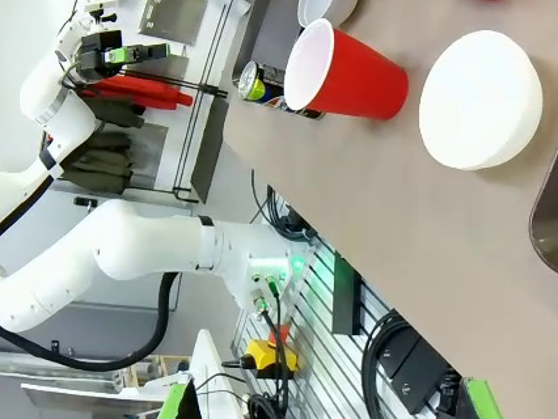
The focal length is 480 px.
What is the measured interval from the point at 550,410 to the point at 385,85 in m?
0.34

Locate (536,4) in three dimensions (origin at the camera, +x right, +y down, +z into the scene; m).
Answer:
(0.213, -0.182, 0.340)

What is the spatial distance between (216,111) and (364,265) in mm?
3486

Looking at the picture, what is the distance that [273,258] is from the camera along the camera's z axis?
933 millimetres

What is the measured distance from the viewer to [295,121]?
727 mm

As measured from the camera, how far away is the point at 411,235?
17.70 inches

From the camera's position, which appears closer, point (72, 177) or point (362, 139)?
point (362, 139)

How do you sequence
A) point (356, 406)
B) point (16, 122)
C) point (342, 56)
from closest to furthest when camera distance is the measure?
point (342, 56) → point (356, 406) → point (16, 122)

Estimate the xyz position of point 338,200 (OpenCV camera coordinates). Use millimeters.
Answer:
(73, -11, 579)

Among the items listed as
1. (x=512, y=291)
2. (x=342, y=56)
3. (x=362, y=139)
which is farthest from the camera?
(x=362, y=139)

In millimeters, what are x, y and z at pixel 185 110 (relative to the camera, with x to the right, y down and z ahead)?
(-777, -822, 3839)

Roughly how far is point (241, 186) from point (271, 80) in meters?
2.56

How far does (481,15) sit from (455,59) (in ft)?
0.29

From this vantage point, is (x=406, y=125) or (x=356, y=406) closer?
(x=406, y=125)

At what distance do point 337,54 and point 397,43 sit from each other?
12.6 cm

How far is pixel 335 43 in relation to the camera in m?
0.43

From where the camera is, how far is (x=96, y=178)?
12.506 feet

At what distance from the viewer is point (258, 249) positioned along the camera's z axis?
933 mm

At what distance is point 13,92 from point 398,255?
3.67 metres

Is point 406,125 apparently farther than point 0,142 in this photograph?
No

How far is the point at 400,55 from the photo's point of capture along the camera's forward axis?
50.8 centimetres

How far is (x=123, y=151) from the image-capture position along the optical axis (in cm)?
383.7

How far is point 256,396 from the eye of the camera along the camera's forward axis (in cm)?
89.5
